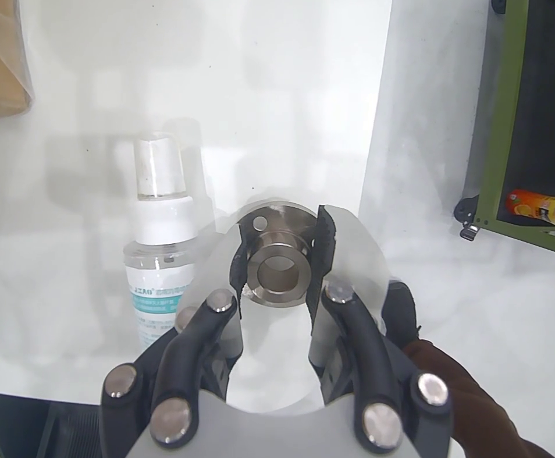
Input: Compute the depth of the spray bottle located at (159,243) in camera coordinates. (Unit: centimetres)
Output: 12.3 centimetres
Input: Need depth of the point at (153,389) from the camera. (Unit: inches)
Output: 2.8 inches
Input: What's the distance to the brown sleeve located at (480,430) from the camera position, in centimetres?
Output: 46.4 centimetres
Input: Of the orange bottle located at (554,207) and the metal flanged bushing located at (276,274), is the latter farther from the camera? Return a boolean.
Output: false
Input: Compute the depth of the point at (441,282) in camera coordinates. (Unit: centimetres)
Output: 84.2 centimetres
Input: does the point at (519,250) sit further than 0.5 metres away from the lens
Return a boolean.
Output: true
